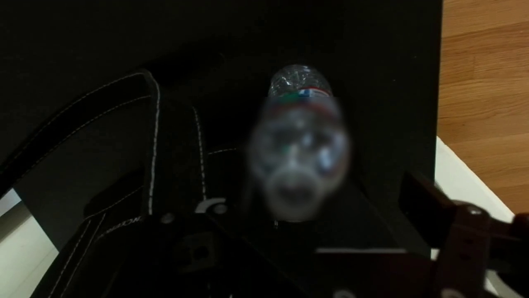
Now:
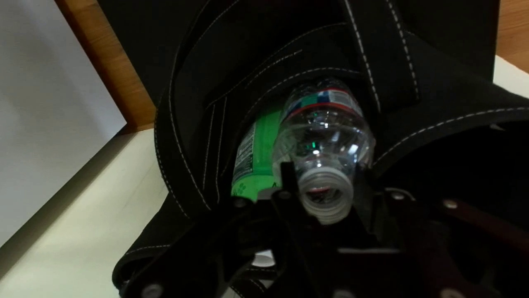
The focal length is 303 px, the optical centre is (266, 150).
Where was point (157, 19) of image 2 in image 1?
[19, 111]
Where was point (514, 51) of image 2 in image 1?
[466, 139]
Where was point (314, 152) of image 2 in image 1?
moved
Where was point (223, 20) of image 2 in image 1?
[106, 119]
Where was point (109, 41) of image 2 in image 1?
hidden
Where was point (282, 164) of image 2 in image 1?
on the gripper
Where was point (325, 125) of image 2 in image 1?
moved
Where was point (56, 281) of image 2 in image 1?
out of view
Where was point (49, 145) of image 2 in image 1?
out of view
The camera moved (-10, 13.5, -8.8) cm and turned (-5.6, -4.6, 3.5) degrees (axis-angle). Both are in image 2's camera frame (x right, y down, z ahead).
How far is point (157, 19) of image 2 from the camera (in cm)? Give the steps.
Match in image 1: (19, 111)
Lens distortion: small
With the camera's turn undone = (19, 111) rotated by (5.6, 4.6, -3.5) degrees = (51, 98)
Shift in x = 51 − 157 = -106 px
Pixels from centre = 51 − 266 = -215 px
Depth = (focal length × move right − pixels from centre × move ahead) ÷ shift = (303 × (-10) − (-215) × (-8.8)) ÷ (-106) = (-3030 − 1892) ÷ (-106) = -4922 ÷ (-106) = 46.4 cm
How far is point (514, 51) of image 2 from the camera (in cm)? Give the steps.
Match in image 1: (466, 139)
Lens distortion: small
With the camera's turn undone = (466, 139) rotated by (5.6, 4.6, -3.5) degrees = (503, 94)
Shift in y = 94 − 51 = 43 px
Pixels from centre = 94 − 150 = -56 px
Depth = (focal length × move down − pixels from centre × move ahead) ÷ shift = (303 × 13.5 − (-56) × (-8.8)) ÷ 43 = (4090.5 − 492.8) ÷ 43 = 3597.7 ÷ 43 = 83.7 cm
